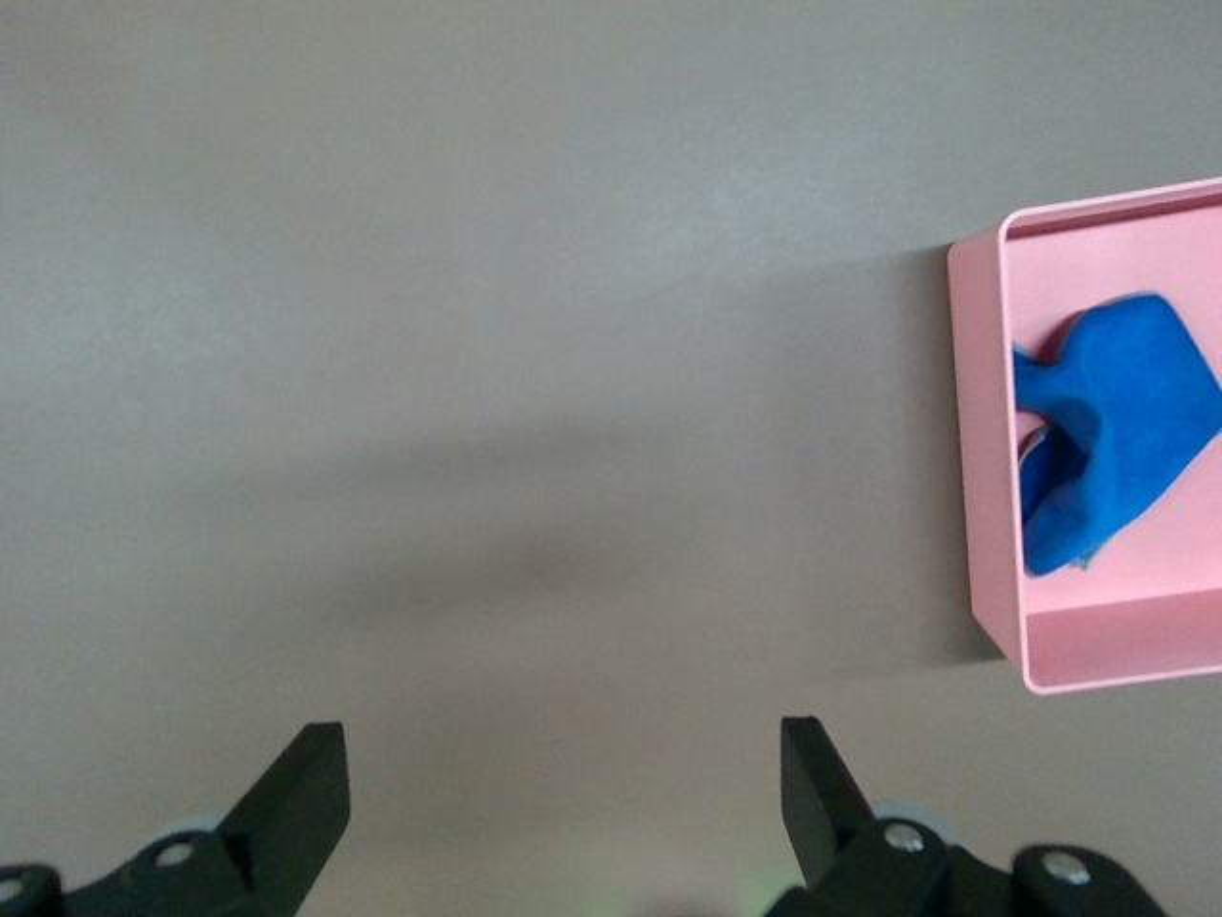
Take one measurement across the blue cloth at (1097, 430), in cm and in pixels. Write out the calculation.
Physical span ≈ 13.1 cm
Edge pixels: (1056, 359), (1144, 511)
Span in the image = √((1144 - 1056)² + (511 - 359)²) = 176 px
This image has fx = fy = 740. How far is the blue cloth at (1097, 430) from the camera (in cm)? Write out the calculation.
Depth = focal length · physical span / span in the image = 740 · 13.1 / 176 = 55.1 cm
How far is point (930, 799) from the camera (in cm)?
63.6
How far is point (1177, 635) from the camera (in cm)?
54.2
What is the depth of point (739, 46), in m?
0.522
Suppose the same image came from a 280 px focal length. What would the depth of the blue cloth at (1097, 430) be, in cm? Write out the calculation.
Depth = focal length · physical span / span in the image = 280 · 13.1 / 176 = 20.8 cm
